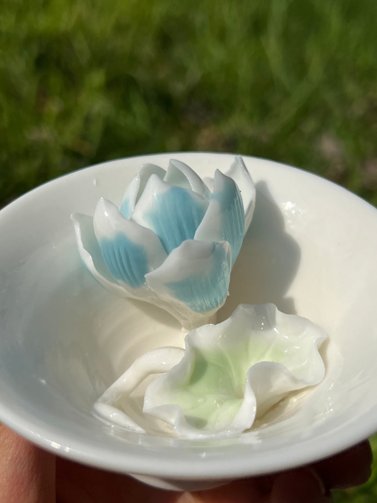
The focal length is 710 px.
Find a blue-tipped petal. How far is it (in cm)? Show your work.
Pixel: (223, 216)
Edges: (223, 174), (232, 265)
Size in pixels = √((232 - 223)² + (265 - 174)²) = 91 px
True size ≈ 1.6 cm
Depth = focal length · true size / size in pixels = 710 · 1.6 / 91 = 12.5 cm
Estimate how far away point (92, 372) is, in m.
0.132
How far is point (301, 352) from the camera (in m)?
0.128
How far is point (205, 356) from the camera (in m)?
0.128
